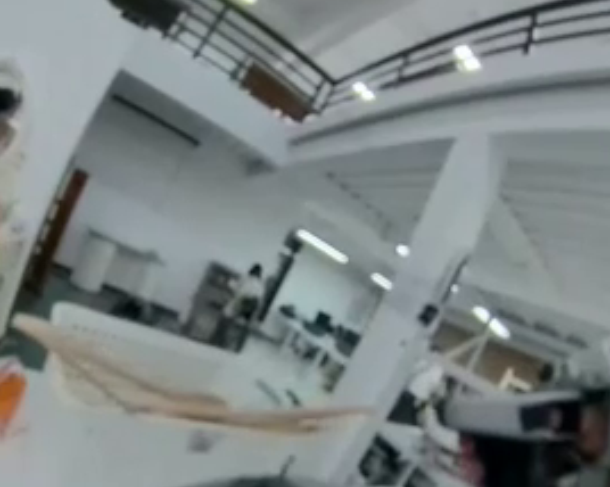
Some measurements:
Point [435, 21]: more than 2 metres from the lens or not? Yes or no?
yes

Tell me the distance from the viewpoint to point [410, 110]. Give it in metres.
2.49

depth of point [563, 224]
Give it in metres.
2.60

